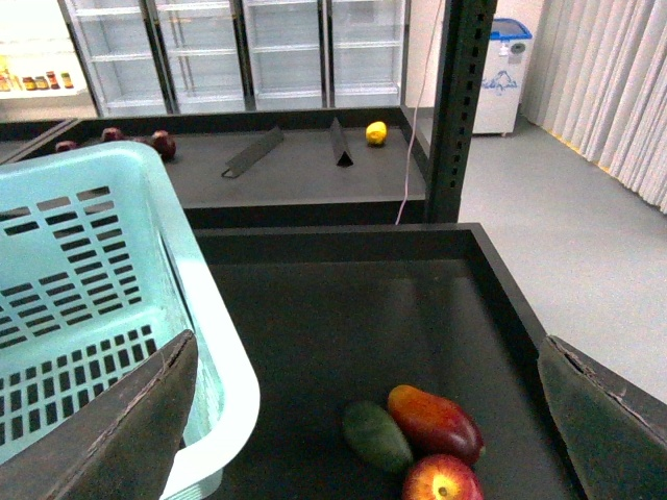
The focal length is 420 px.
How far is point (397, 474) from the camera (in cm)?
45.3
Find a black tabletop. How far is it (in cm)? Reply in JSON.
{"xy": [365, 314], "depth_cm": 72.6}
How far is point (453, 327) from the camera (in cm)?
68.2
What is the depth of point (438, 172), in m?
0.77
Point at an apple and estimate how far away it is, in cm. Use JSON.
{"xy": [440, 480], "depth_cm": 40.8}
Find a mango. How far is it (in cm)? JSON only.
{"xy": [437, 422], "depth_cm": 48.3}
